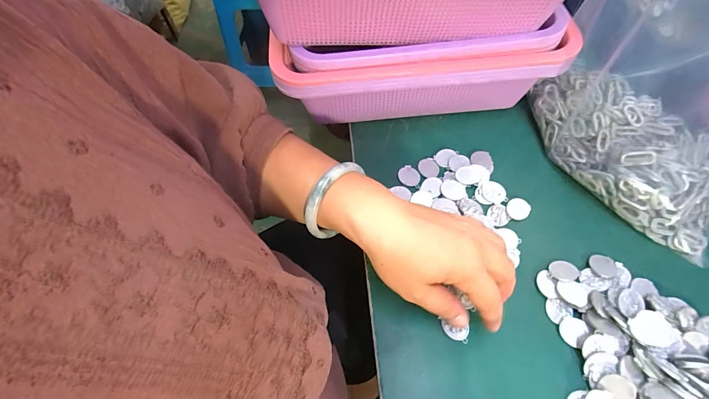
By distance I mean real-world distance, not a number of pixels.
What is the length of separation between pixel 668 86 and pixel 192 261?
51.1 centimetres

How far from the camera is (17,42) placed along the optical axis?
13.5 cm

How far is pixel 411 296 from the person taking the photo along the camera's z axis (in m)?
0.243

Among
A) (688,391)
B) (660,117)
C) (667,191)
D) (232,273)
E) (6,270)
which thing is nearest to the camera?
(6,270)

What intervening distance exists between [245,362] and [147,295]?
0.172ft

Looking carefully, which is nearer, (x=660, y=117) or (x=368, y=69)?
(x=368, y=69)

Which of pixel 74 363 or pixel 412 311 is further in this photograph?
pixel 412 311

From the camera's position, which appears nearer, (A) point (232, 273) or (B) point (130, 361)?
(B) point (130, 361)

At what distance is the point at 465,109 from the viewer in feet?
1.287

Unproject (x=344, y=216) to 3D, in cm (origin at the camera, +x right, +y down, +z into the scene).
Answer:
(-0.7, 1.3, 24.3)

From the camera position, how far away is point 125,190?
0.147m

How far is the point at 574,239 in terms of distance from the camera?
0.318 m

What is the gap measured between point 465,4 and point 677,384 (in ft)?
1.064

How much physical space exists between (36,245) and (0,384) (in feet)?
0.144

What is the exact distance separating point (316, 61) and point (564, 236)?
0.287 metres

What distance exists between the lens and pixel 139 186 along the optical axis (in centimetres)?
15.2

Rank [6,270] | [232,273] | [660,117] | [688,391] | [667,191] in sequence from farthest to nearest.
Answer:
[660,117] → [667,191] → [688,391] → [232,273] → [6,270]

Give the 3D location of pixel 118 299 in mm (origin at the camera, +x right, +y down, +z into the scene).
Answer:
(-90, 38, 128)

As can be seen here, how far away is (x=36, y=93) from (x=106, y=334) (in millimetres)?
101

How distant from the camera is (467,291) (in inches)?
9.16

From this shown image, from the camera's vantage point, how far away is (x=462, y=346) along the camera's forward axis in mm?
274

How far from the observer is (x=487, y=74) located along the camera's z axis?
315 mm

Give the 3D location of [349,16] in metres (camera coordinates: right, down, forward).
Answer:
(-0.004, -0.151, 0.276)
